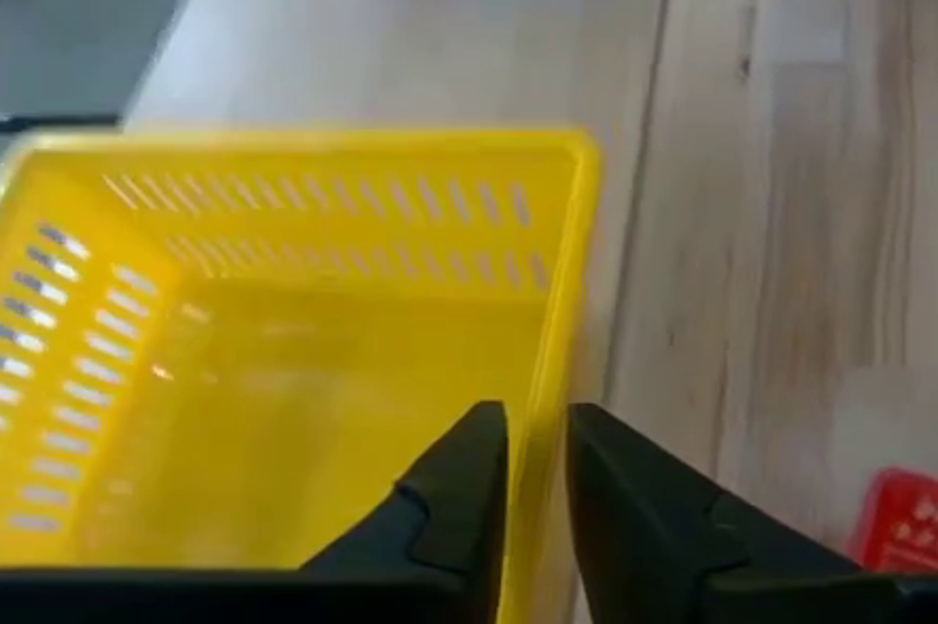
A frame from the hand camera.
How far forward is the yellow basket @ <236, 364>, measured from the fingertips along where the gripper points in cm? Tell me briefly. 8.0 centimeters along the approach axis.
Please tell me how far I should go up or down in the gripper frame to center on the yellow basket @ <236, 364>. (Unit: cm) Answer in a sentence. It's 2.3 centimeters down in the gripper's frame.
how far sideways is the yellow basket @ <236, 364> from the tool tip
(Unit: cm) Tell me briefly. 8.0 centimeters left, more or less.
